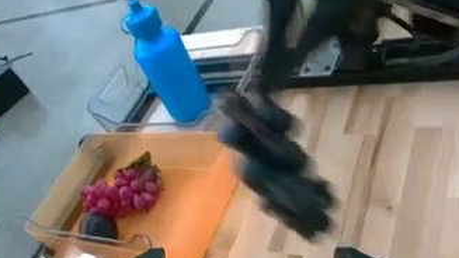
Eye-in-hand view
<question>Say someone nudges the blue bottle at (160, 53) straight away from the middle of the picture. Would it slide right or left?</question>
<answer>left</answer>
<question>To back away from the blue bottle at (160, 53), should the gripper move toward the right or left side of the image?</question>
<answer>right</answer>
